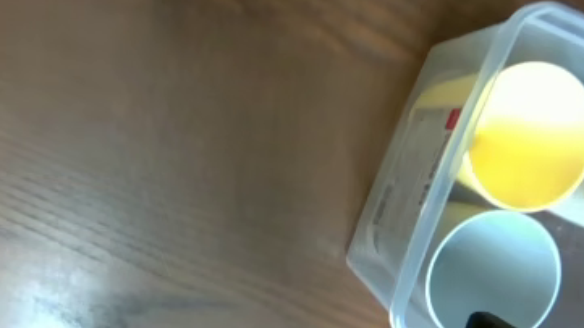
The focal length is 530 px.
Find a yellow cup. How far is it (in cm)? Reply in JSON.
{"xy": [528, 159], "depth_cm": 29.2}
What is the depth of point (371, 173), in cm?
35.4
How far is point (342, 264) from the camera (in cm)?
35.8
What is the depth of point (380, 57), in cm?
34.5
